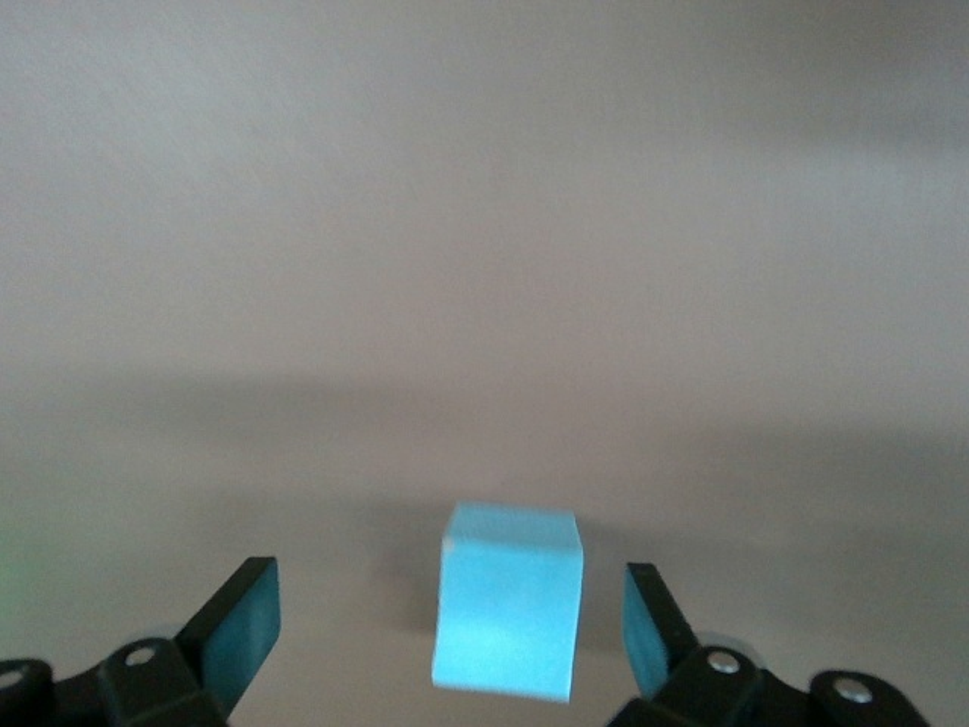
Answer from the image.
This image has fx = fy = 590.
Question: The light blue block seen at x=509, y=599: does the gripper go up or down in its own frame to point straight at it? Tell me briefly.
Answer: Shift down.

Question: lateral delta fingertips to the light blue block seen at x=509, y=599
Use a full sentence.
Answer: Taken left-right from the claw, the light blue block seen at x=509, y=599 is located 1.8 centimeters to the right.

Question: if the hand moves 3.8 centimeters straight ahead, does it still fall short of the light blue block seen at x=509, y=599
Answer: Yep.

